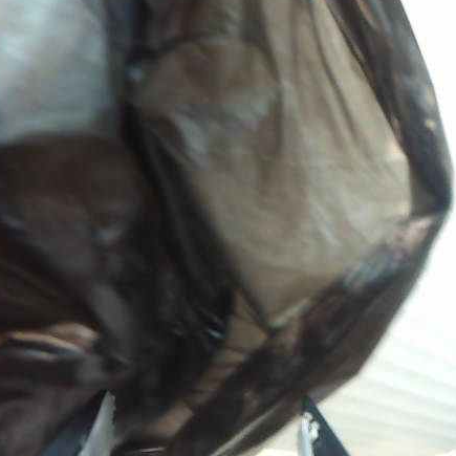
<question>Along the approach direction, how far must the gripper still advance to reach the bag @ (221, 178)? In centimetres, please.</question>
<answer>Approx. 2.0 centimetres</answer>
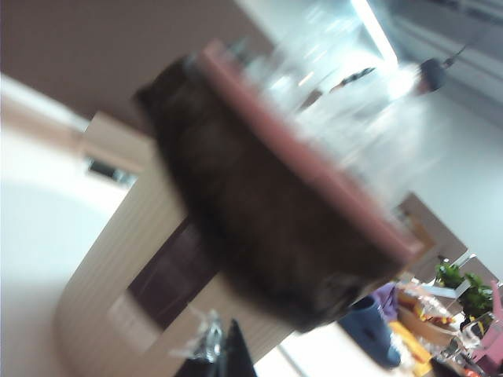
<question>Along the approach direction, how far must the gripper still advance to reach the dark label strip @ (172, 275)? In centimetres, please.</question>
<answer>Approx. 13.4 centimetres</answer>
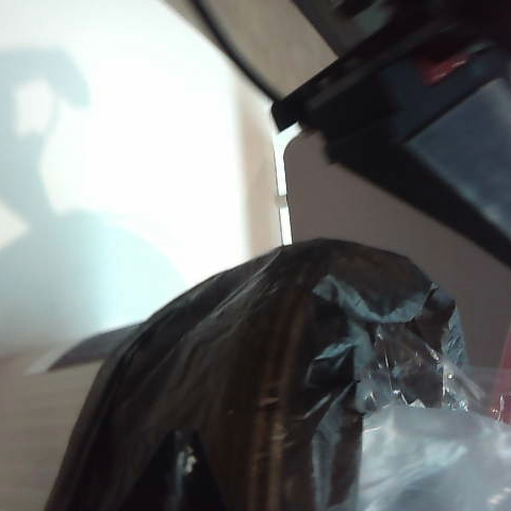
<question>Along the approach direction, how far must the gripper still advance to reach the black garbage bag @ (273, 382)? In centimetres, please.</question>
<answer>Approx. 4.4 centimetres</answer>
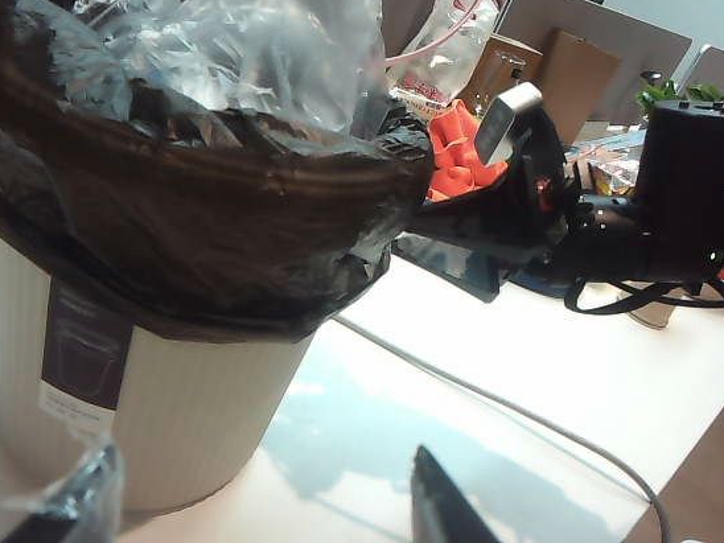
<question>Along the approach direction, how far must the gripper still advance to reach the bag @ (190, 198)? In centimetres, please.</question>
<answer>Approx. 13.9 centimetres</answer>
